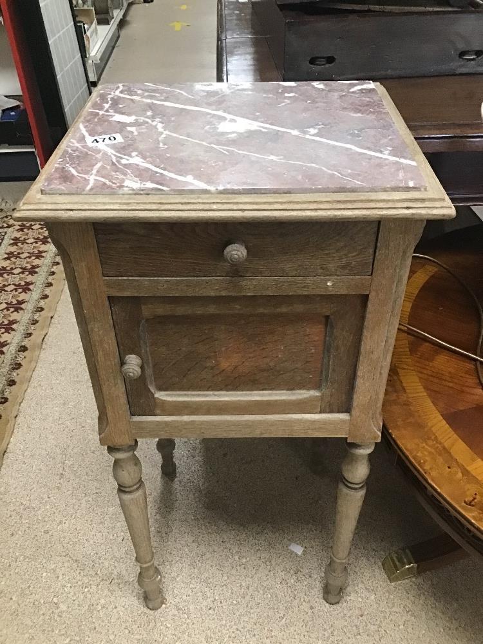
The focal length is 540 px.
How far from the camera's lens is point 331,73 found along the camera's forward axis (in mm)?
897

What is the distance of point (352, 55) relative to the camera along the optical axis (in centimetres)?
88

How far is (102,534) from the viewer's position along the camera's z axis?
40.7 inches

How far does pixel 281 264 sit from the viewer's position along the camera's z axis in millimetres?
559

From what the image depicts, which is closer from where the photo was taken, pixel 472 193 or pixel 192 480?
pixel 472 193

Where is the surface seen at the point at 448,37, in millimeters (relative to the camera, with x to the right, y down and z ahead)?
(335, -460, 877)

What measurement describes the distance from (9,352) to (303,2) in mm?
1074

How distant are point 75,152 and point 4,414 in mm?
882

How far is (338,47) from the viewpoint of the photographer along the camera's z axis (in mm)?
874

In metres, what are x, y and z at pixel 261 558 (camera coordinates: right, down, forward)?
(0.04, 0.43, 1.00)

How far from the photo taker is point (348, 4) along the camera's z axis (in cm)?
89

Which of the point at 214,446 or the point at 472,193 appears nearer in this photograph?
the point at 472,193

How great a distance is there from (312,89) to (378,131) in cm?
16

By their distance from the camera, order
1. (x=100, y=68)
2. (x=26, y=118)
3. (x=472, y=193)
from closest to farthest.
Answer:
(x=472, y=193) → (x=26, y=118) → (x=100, y=68)

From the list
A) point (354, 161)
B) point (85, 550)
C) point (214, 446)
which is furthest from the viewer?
point (214, 446)

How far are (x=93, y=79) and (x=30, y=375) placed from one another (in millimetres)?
1882

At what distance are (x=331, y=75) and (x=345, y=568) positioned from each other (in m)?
0.81

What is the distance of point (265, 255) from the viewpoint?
552mm

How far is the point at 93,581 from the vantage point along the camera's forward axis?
0.97m

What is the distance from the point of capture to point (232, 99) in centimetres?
69

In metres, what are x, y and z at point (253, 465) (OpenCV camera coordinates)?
(0.03, 0.31, 1.15)

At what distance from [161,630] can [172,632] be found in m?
0.02

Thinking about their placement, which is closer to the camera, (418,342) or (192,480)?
(418,342)
